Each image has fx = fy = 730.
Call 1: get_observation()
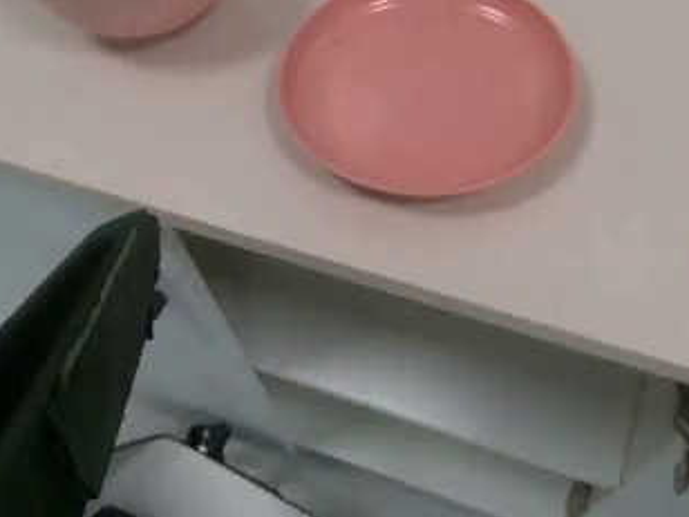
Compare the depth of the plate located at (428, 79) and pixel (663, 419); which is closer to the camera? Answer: The plate located at (428, 79).
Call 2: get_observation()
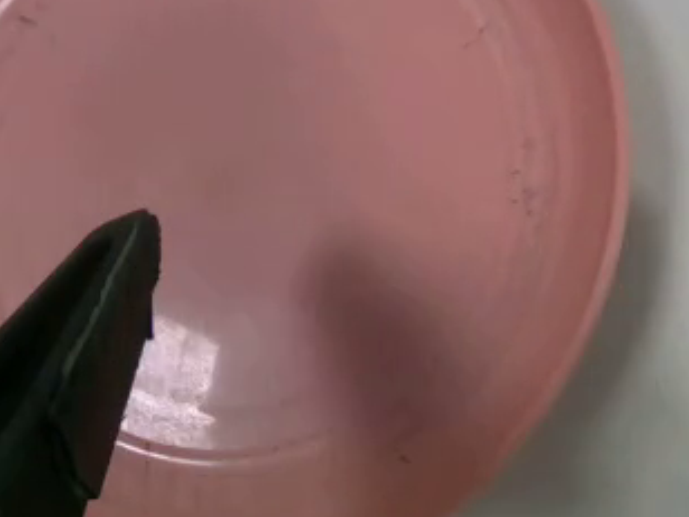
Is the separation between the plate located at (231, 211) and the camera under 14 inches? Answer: Yes.
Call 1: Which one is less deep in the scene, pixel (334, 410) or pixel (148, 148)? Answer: Pixel (148, 148).
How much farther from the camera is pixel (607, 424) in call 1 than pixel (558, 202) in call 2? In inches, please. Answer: 21.2 inches.
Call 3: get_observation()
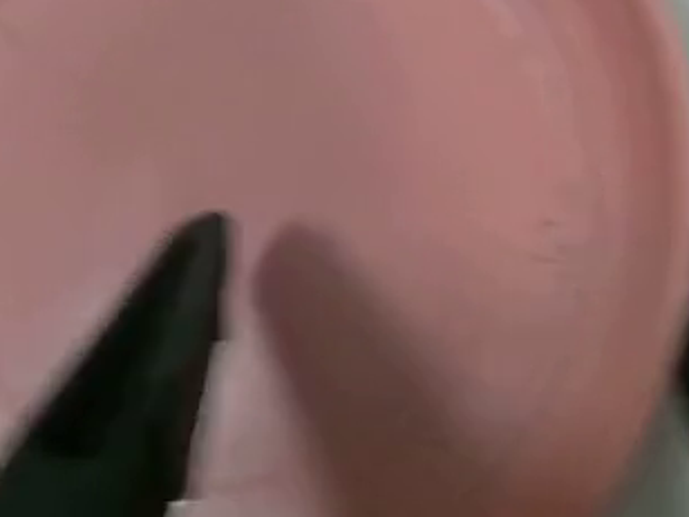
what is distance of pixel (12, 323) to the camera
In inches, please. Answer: 6.3 inches.
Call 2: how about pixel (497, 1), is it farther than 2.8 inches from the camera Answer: Yes.
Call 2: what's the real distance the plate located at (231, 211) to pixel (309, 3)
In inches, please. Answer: 2.2 inches.
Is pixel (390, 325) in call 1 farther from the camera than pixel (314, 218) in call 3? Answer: Yes.
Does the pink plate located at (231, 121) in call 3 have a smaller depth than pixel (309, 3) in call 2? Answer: Yes.
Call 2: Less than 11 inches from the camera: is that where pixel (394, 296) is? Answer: Yes.
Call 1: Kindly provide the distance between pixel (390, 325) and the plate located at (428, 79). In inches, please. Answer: 14.5 inches.
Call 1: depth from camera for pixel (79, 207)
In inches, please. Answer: 17.4 inches.
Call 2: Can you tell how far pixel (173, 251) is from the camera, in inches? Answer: 7.5 inches.
